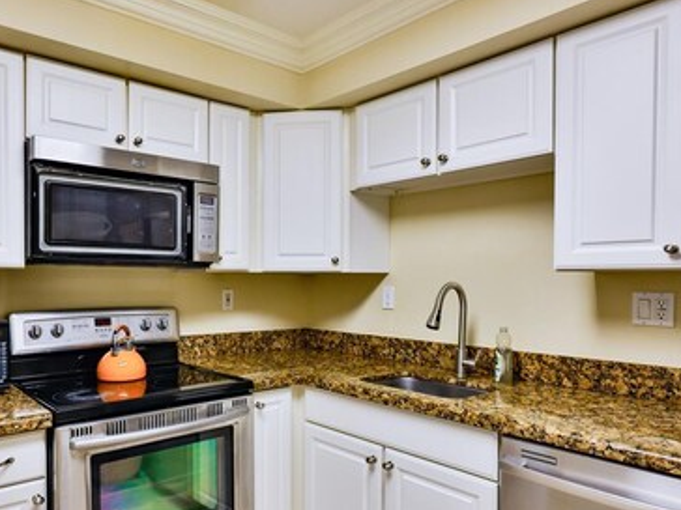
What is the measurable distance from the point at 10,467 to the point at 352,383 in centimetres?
120

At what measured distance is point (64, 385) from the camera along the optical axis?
1.81m

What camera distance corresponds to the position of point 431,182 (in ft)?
8.08

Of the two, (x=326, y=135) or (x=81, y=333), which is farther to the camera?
(x=326, y=135)

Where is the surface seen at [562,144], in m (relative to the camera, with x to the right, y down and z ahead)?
(0.69, -0.35, 1.92)

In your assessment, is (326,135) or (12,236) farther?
(326,135)

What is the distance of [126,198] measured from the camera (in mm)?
1970

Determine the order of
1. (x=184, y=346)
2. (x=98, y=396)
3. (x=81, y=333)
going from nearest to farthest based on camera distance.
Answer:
(x=98, y=396) < (x=81, y=333) < (x=184, y=346)

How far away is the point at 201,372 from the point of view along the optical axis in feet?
6.97

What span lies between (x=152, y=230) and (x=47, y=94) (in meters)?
0.61

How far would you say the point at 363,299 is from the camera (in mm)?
2845

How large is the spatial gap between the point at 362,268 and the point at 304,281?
0.59 m

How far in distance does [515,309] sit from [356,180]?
2.86ft

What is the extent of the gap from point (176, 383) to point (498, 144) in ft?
4.73

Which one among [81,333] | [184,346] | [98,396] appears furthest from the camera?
[184,346]

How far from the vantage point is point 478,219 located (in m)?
2.46

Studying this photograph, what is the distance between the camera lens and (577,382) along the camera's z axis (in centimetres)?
211

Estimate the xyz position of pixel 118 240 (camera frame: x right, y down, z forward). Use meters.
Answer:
(-0.84, -0.06, 1.94)

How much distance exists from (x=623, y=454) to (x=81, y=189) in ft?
5.98

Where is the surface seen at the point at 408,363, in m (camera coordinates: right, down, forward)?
(0.30, 0.52, 2.60)

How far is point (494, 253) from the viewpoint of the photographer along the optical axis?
239 centimetres

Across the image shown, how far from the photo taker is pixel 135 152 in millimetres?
1994
